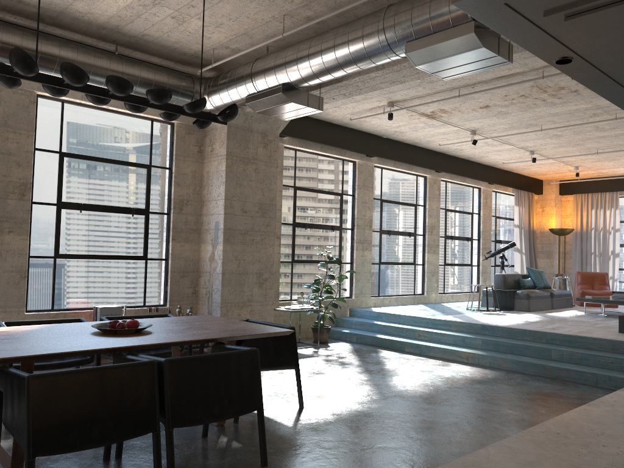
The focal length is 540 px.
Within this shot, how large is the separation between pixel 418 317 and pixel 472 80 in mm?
3766

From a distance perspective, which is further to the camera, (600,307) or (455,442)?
(600,307)

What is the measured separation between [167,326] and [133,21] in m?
3.35

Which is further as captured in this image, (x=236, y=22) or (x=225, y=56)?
(x=225, y=56)

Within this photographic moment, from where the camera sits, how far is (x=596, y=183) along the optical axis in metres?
14.1

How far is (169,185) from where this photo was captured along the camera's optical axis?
7427mm

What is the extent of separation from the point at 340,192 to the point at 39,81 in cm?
652

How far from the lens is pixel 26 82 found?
609cm

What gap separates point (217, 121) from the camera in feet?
15.3

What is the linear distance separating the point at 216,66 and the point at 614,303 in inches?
298

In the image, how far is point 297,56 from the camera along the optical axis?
18.1ft

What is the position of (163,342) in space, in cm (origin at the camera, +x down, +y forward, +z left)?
(73, 361, 99)

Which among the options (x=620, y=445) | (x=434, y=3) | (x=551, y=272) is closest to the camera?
(x=620, y=445)

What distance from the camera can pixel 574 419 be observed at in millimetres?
1423

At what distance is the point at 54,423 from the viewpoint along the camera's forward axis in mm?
2695

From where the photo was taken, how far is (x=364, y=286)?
1007cm

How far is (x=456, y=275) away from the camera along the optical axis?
12324 mm

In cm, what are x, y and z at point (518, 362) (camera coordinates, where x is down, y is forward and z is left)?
(160, 671, -256)

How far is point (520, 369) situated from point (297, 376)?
3.31 meters

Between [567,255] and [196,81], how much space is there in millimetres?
11855

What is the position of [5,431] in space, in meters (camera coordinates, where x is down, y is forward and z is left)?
(1.46, 4.01, 2.28)

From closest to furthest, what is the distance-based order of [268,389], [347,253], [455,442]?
[455,442]
[268,389]
[347,253]
